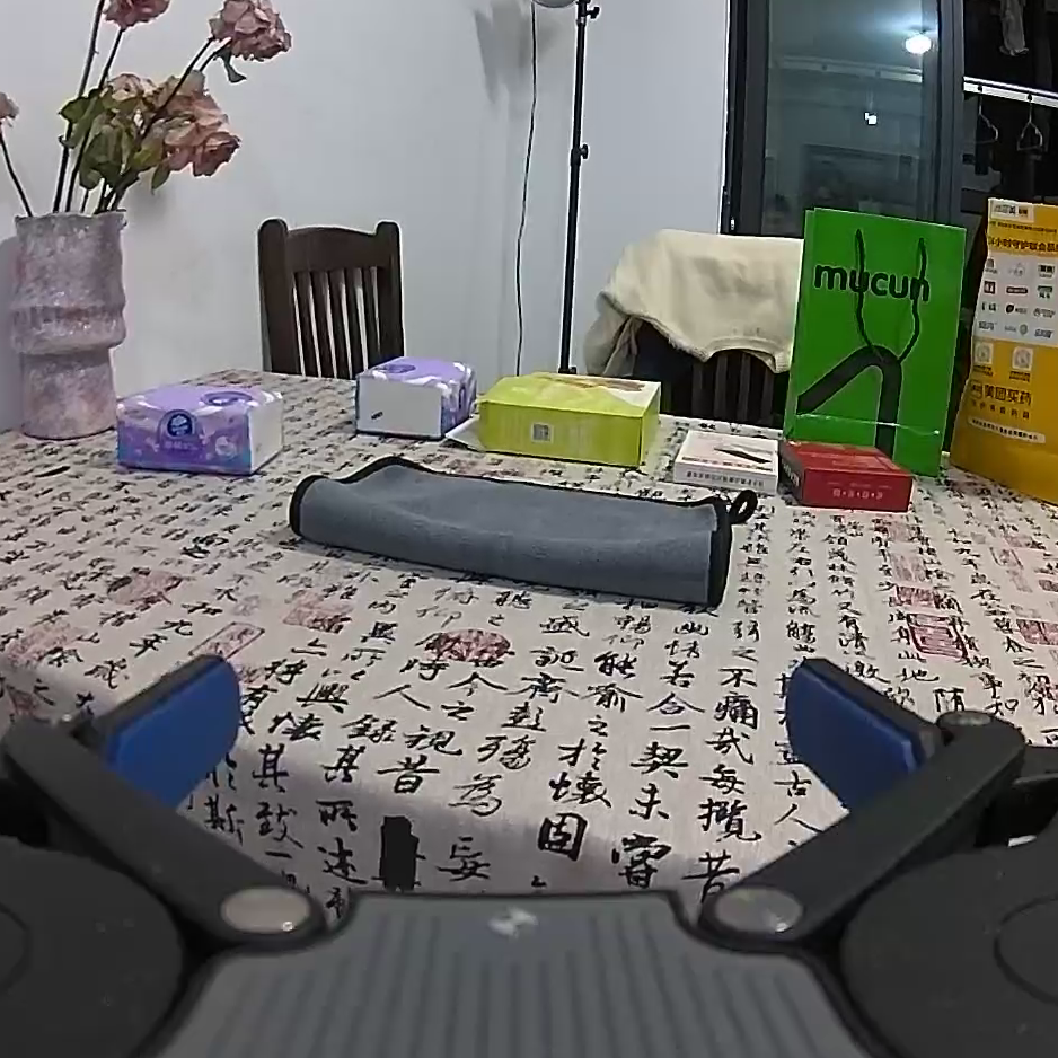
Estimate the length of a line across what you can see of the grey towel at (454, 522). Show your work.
Real size ≈ 29.0 cm
Edge pixels: (290, 506), (729, 550)
Apparent size = sqrt((729 - 290)^2 + (550 - 506)^2) = 441 px
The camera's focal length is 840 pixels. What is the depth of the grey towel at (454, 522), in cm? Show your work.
Distance from the camera = focal length * real size / apparent size = 840 * 29.0 / 441 = 55.2 cm
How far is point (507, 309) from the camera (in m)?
2.240
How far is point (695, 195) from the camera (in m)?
2.157
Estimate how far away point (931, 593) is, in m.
0.523
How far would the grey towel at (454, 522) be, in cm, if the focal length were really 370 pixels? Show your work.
Distance from the camera = focal length * real size / apparent size = 370 * 29.0 / 441 = 24.3 cm
